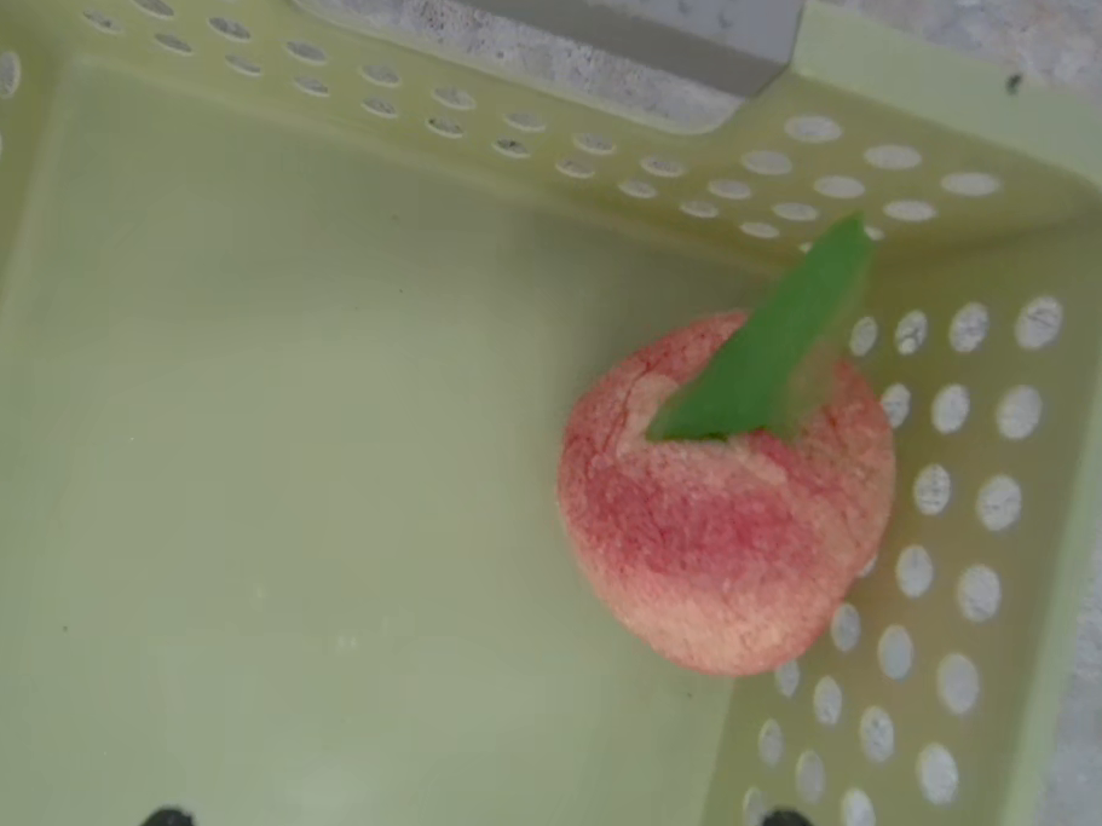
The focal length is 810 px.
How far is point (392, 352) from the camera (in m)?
0.201
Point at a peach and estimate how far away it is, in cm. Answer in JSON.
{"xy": [723, 504], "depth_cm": 15.0}
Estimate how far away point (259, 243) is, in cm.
19.7
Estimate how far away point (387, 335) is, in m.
0.201
